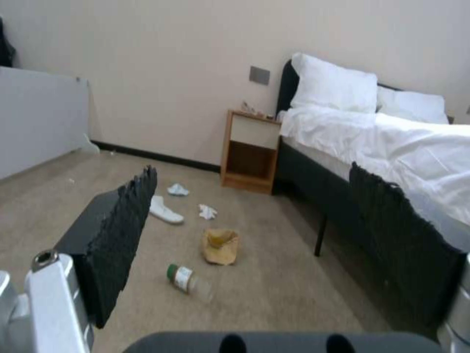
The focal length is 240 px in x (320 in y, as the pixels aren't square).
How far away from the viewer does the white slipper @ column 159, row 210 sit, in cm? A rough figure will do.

122

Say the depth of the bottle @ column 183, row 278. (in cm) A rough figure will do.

80

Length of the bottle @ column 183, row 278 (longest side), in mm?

172

